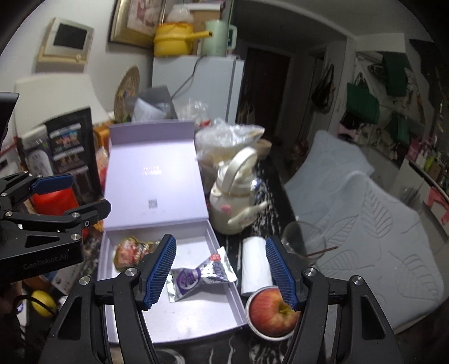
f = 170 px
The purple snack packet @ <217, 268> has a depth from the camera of 26.4 cm.
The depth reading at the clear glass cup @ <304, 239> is 29.1 cm.
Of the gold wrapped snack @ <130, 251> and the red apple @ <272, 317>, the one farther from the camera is the gold wrapped snack.
